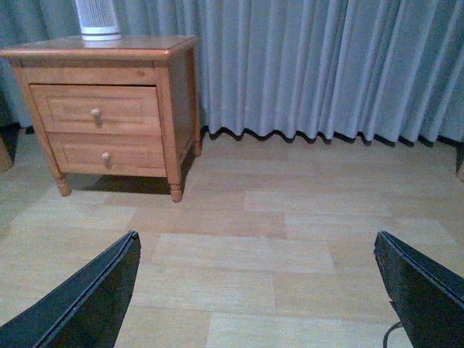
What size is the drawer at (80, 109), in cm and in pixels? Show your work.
Physical size ≈ 36.4 cm
Endpoints: (38, 108), (158, 111)
Apparent size = √((158 - 38)² + (111 - 108)²) = 120 px
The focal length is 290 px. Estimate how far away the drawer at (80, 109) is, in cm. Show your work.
Distance = focal length · physical size / apparent size = 290 · 36.4 / 120 = 88.0 cm
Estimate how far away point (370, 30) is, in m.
1.11
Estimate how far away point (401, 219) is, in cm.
96.6
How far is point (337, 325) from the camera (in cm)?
62.7
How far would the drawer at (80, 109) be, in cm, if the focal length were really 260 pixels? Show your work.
Distance = focal length · physical size / apparent size = 260 · 36.4 / 120 = 78.9 cm
